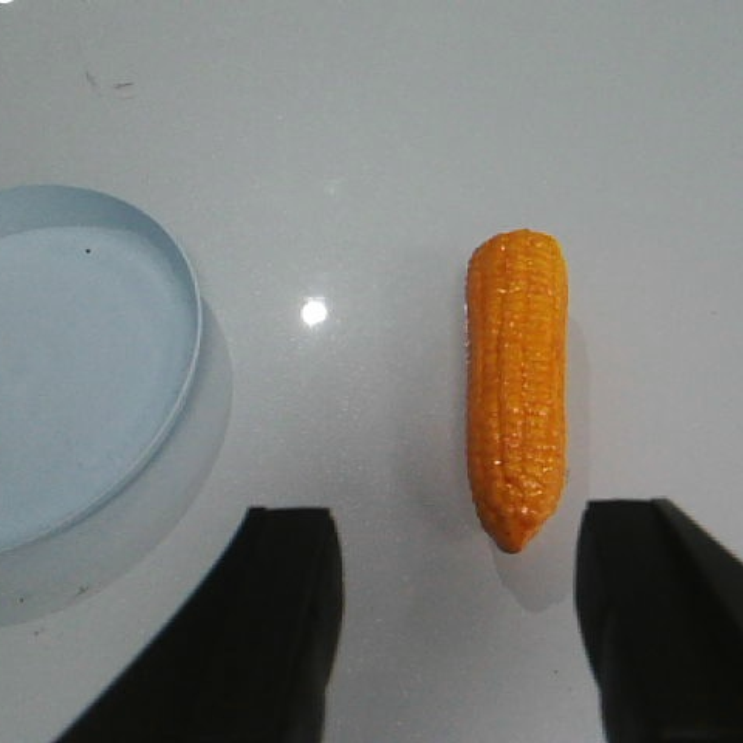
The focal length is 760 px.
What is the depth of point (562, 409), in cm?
29.9
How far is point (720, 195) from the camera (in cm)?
38.4
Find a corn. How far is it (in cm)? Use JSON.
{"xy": [517, 274], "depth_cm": 31.4}
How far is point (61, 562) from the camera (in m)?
0.313
